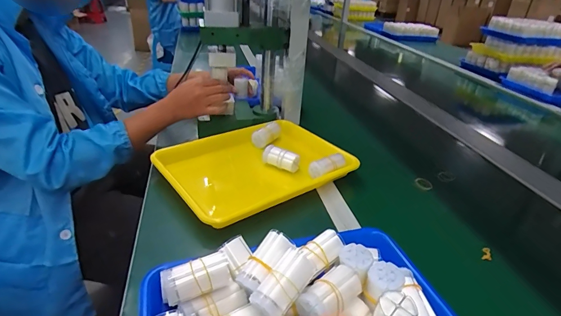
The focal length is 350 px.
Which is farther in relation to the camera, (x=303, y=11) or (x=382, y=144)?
(x=382, y=144)

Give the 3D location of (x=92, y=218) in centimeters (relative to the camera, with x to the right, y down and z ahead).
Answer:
(-41.7, 13.3, 77.1)

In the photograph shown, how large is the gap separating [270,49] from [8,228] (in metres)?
0.676

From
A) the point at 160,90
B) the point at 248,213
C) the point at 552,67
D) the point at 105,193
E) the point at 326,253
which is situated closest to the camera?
the point at 326,253

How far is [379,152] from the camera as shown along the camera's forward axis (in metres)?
2.138

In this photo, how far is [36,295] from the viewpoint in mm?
774

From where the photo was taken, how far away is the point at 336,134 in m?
1.983

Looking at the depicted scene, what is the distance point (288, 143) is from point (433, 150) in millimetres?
1620

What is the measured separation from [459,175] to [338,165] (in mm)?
1599

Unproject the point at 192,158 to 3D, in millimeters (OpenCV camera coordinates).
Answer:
(-179, 2, 711)

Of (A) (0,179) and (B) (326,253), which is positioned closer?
(B) (326,253)

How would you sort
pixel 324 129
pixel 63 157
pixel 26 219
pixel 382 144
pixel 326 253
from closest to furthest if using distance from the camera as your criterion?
pixel 326 253
pixel 63 157
pixel 26 219
pixel 324 129
pixel 382 144

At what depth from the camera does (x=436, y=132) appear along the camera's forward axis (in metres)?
2.098

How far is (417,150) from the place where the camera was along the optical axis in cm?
216.3

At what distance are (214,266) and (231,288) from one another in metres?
0.033

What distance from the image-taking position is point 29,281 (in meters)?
0.758

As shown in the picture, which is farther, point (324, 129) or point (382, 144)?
point (382, 144)

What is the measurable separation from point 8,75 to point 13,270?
41.0 cm

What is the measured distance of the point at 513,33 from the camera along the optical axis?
4.659ft

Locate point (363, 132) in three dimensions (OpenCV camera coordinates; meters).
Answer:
(0.522, -0.159, 2.199)

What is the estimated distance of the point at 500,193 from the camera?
1723mm

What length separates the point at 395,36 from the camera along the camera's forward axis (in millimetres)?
2254

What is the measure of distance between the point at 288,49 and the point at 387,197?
1.516 m
